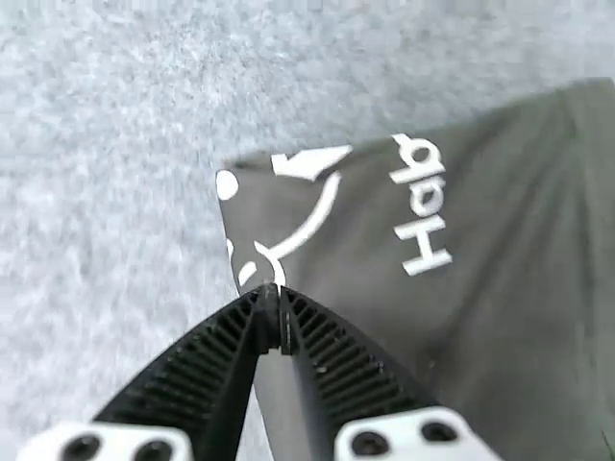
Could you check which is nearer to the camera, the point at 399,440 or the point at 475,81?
the point at 399,440
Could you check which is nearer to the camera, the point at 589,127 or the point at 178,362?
the point at 178,362
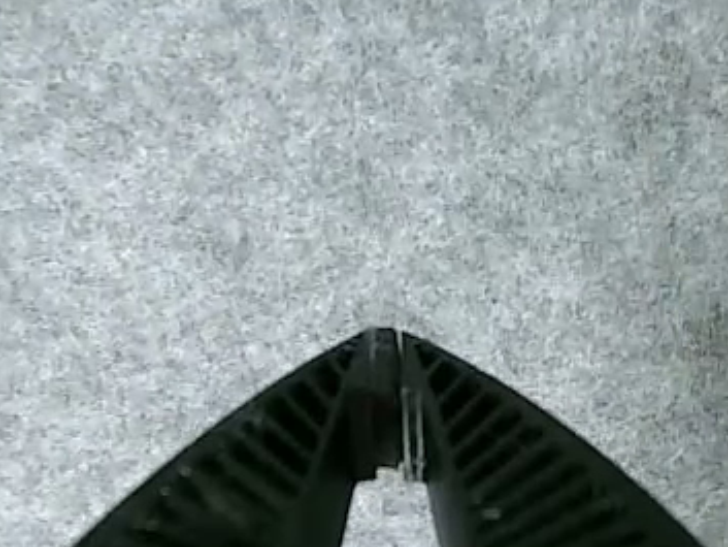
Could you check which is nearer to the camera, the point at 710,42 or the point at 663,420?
the point at 710,42
